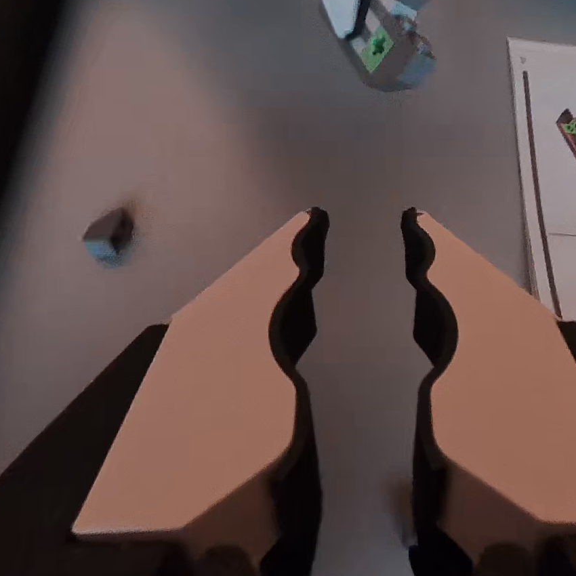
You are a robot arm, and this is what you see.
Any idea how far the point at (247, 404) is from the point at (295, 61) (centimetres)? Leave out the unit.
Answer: 19.1
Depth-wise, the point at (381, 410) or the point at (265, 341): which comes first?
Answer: point at (265, 341)
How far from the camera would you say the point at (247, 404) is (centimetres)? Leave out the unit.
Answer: 8.2
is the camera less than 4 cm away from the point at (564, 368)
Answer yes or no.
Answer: No
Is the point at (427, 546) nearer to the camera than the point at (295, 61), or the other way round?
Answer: point at (427, 546)
